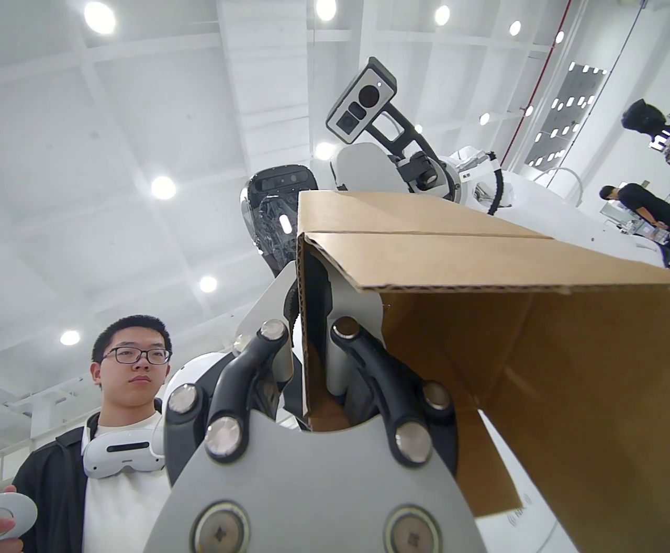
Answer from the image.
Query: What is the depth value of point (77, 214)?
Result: About 4.10 m
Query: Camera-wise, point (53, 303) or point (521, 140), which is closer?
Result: Point (53, 303)
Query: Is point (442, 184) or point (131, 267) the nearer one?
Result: Point (442, 184)
